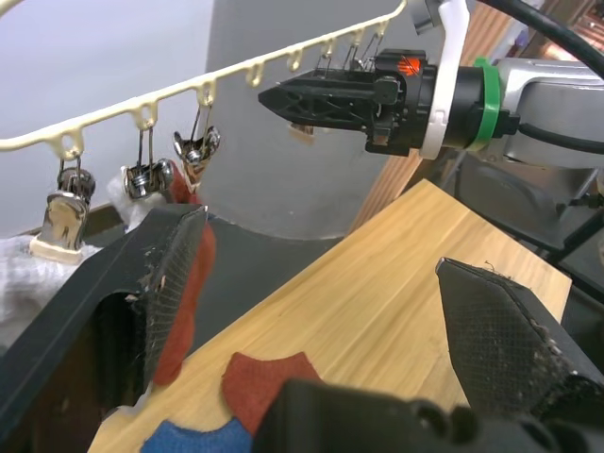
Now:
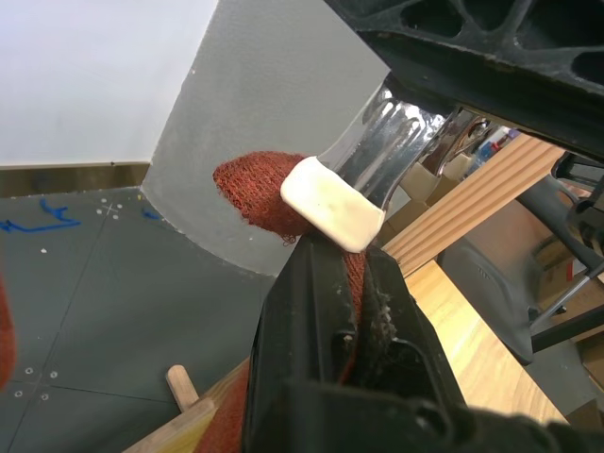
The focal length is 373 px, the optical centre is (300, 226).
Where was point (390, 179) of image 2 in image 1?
moved
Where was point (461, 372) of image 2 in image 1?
[452, 245]
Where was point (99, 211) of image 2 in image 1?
hidden
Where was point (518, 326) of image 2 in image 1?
[545, 219]
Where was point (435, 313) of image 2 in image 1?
[427, 213]
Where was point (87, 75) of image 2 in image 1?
hidden
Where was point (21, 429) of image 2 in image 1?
hidden
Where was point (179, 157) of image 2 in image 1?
[217, 163]
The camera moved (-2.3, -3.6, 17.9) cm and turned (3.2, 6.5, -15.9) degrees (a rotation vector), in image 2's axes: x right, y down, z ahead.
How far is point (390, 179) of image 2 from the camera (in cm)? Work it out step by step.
In image 1: it moved, so can't triangulate
Estimated depth ≈ 7.3 cm
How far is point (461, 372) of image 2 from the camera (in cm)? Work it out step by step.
In image 1: (452, 245)
Lens distortion: small
Corrected for the turn = (452, 245) rotated by (-3.2, -6.5, 15.9) degrees = (393, 299)
Shift in y = 299 − 372 = -73 px
Pixels from centre = 299 − 226 = 73 px
Depth = (focal length × move down − pixels from centre × move ahead) / shift = (373 × (-3.6) − 73 × 17.9) / (-73) = (-1342.8 − 1306.7) / (-73) = -2649.5 / (-73) = 36.3 cm
